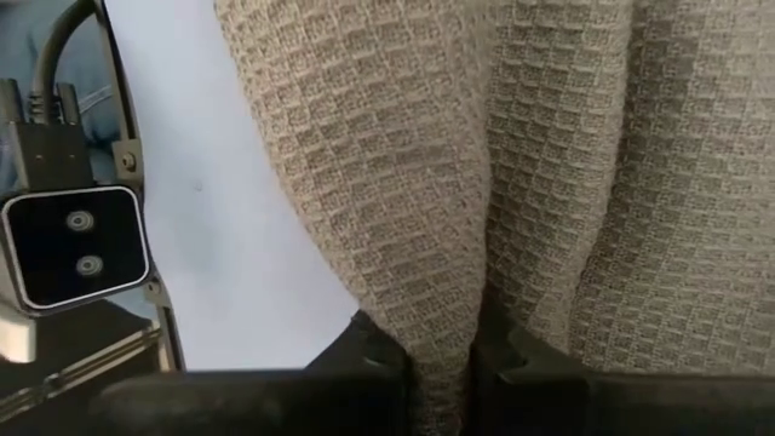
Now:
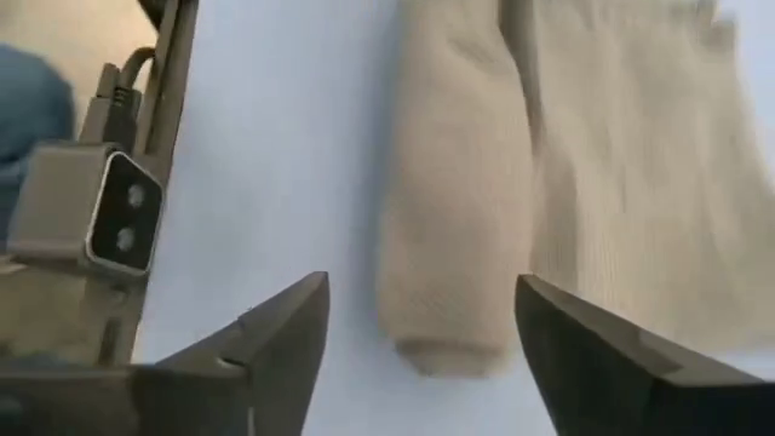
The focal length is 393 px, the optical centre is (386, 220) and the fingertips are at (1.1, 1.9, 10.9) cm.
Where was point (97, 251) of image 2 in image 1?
[42, 299]
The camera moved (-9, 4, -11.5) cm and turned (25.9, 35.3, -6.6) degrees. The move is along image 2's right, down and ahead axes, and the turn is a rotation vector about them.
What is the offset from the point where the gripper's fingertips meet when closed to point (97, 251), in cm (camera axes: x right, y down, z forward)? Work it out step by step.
Match in image 1: (42, 299)
Lens distortion: small
Without the rotation = (42, 299) rotated by (-25.9, -35.3, 6.6) degrees = (-2627, 1034)
Shift in x = -2627 - 97 = -2724 px
Pixels from centre = -2627 - 386 = -3013 px
Depth = (focal length · move right - pixels from centre · move ahead) / shift = (393 · (-9) - (-3013) · (-11.5)) / (-2724) = (-3537 - 34649.5) / (-2724) = -38186.5 / (-2724) = 14.0 cm
Right of the camera = (x - centre x) · depth / focal length = (97 - 386) · 14.0 / 393 = -10.3 cm
Down from the camera = (y - centre y) · depth / focal length = (251 - 220) · 14.0 / 393 = 1.1 cm
From the fingertips = (right, down, depth) - fingertips = (-10.3, 1.1, 14.0) - (1.1, 1.9, 10.9) = (-11.4, -0.8, 3.1) cm
Would closing now pinch that exact spot? no
